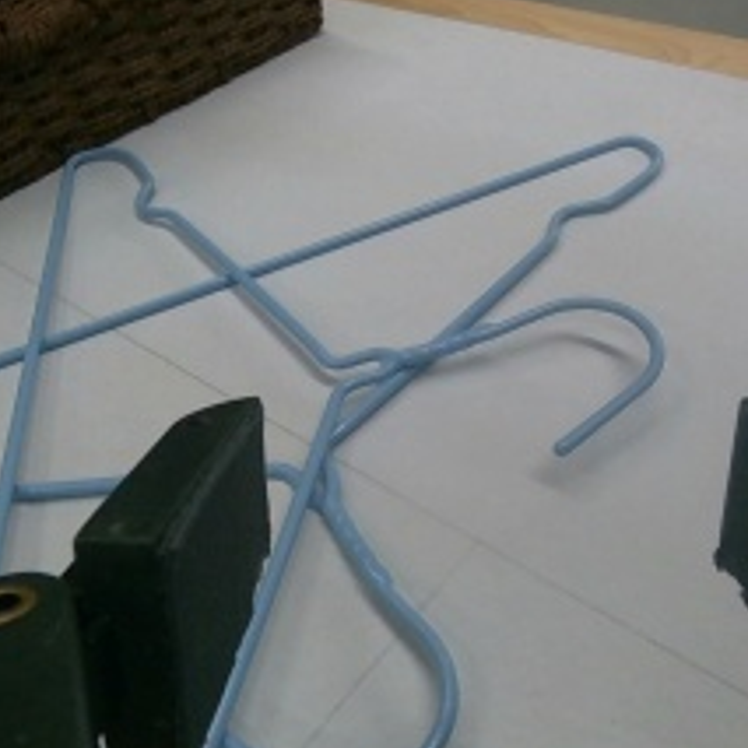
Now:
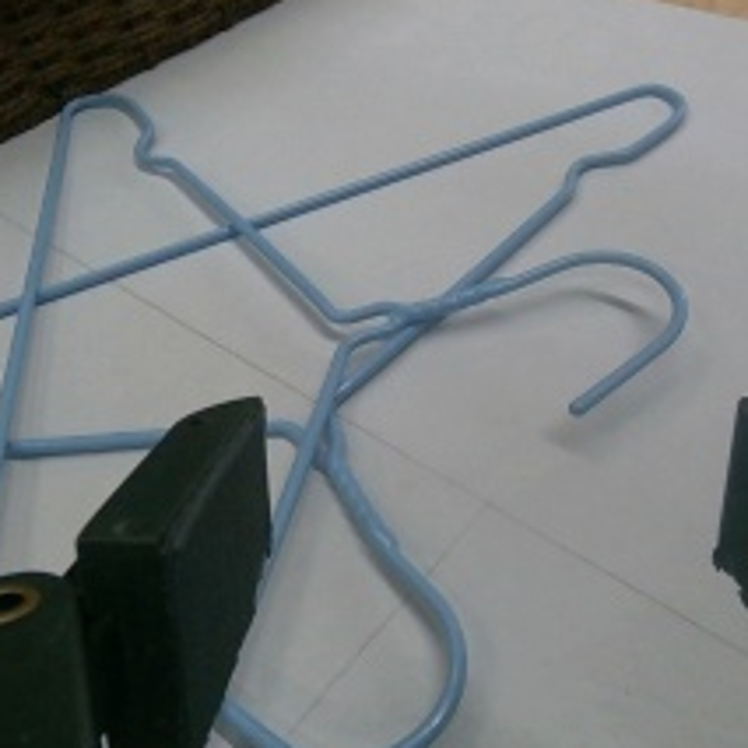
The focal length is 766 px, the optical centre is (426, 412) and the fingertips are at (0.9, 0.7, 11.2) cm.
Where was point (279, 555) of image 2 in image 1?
[277, 590]
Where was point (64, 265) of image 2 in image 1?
[68, 314]
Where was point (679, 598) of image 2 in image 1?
[662, 631]
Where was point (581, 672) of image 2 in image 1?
[568, 702]
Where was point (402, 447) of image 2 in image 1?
[395, 488]
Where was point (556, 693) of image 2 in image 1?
[544, 723]
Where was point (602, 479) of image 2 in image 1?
[586, 516]
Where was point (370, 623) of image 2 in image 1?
[365, 658]
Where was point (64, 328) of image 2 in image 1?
[68, 375]
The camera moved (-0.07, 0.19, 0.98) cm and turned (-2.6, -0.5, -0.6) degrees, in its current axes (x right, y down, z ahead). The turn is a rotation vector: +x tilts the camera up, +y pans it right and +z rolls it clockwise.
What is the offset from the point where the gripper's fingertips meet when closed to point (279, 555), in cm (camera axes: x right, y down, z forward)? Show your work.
Match in image 1: (277, 590)
Lens distortion: small
Corrected for the turn = (277, 590) rotated by (2.6, 0.5, 0.6) degrees = (284, 552)
Disparity in x = 284 - 279 = 5 px, too small to triangulate
Depth: about 19.1 cm
Right of the camera = (x - centre x) * depth / focal length = (279 - 426) * 19.1 / 766 = -3.7 cm
Down from the camera = (y - centre y) * depth / focal length = (555 - 412) * 19.1 / 766 = 3.6 cm
Offset = (right, down, depth) - fingertips = (-3.7, 3.6, 19.1) - (0.9, 0.7, 11.2) = (-4.6, 2.9, 7.9) cm
Is that point where the fingertips would close? no
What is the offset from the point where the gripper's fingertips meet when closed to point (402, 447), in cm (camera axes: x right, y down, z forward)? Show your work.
Match in image 1: (395, 488)
Lens distortion: small
Corrected for the turn = (395, 488) rotated by (2.6, 0.5, 0.6) degrees = (401, 453)
Disparity in y = 453 - 447 = 6 px, too small to triangulate
Depth: about 21.0 cm
Right of the camera = (x - centre x) * depth / focal length = (402 - 426) * 21.0 / 766 = -0.7 cm
Down from the camera = (y - centre y) * depth / focal length = (447 - 412) * 21.0 / 766 = 1.0 cm
Offset = (right, down, depth) - fingertips = (-0.7, 1.0, 21.0) - (0.9, 0.7, 11.2) = (-1.6, 0.3, 9.8) cm
Is that point where the fingertips would close? no
